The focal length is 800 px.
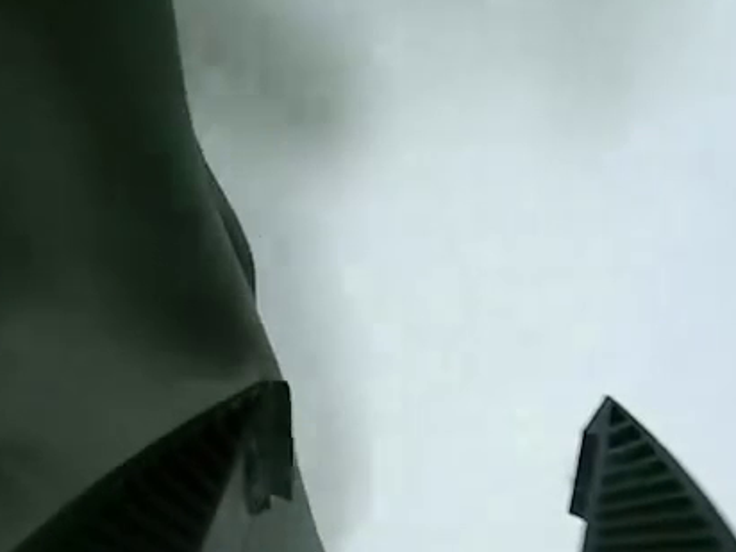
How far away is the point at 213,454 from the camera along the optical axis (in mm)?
111

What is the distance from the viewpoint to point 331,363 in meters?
0.17

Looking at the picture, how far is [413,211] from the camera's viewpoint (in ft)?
0.54

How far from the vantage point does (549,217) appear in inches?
6.85

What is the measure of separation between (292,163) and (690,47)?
85mm

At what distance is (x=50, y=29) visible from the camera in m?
0.11

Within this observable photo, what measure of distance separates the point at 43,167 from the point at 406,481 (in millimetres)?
115

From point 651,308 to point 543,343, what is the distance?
2.8 cm

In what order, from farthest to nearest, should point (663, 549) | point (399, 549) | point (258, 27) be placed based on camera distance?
point (399, 549) > point (258, 27) > point (663, 549)

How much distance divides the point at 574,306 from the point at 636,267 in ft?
0.06

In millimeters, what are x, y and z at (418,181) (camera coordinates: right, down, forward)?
(10, -19, 161)

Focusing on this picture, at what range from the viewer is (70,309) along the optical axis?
128 mm

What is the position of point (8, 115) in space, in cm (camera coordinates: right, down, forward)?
(-5.1, -2.3, 11.3)

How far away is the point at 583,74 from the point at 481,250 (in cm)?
4.0

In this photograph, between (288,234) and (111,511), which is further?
(288,234)

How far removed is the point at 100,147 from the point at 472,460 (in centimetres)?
12.0

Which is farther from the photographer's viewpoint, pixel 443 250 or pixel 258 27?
pixel 443 250

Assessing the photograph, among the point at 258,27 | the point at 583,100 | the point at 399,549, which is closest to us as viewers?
the point at 258,27

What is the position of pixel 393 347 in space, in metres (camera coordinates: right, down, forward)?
(0.006, 0.016, 0.176)

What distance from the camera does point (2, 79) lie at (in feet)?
0.36

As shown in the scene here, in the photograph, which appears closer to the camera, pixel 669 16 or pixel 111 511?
pixel 111 511

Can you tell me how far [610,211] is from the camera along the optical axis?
0.584ft

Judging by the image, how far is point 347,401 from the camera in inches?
7.03
